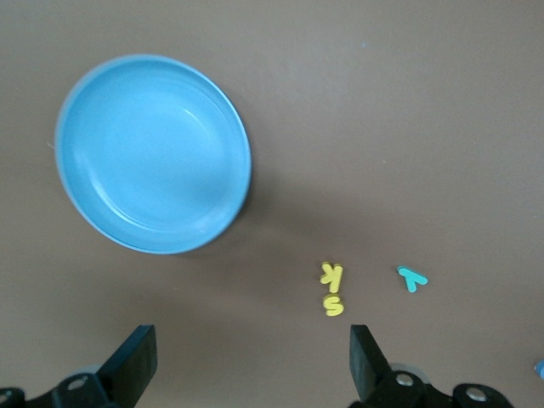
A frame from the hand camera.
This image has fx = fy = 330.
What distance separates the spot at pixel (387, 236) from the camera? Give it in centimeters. Roughly 36.6 centimeters.
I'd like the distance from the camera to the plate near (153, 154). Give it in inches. Roughly 13.8 inches.
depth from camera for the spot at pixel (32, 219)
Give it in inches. Roughly 15.0 inches.
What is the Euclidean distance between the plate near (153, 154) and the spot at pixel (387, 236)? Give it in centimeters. Roughly 27.0 centimeters.
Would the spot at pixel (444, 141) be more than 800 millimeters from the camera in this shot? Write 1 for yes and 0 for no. 0
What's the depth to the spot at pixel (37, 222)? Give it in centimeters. Roughly 38.1 centimeters.
